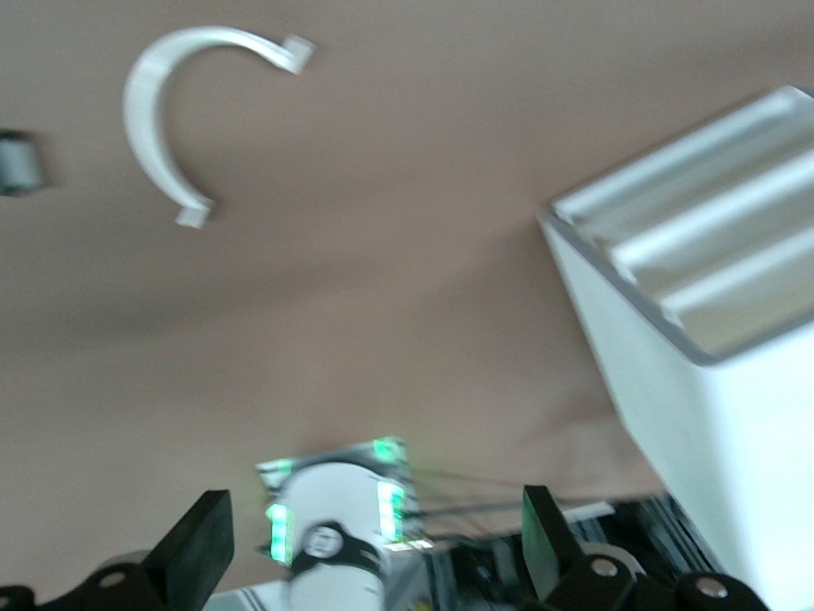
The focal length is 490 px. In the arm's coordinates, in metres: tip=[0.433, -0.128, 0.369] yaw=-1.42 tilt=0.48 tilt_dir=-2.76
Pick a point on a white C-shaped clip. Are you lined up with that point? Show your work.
White C-shaped clip: at (159, 60)
Where the gripper would land: (351, 173)
Offset right in the image ≈ -0.152 m
Offset up in the image ≈ 0.105 m
Image right, in the arm's axes = (cos(yaw), sin(yaw)) = (cos(-1.42), sin(-1.42)) = (0.150, -0.989)
Image up, in the arm's axes = (-sin(yaw), cos(yaw)) = (0.989, 0.150)
Move = offset right * image right + offset up * image up = -0.152 * (0.150, -0.989) + 0.105 * (0.989, 0.150) = (0.081, 0.166) m
Goal = tip + move = (0.433, -0.128) + (0.081, 0.166) = (0.514, 0.038) m
Distance to move = sqrt(0.081^2 + 0.166^2) = 0.185 m
Lined up (within 0.02 m)? 0.185 >= 0.02, so no
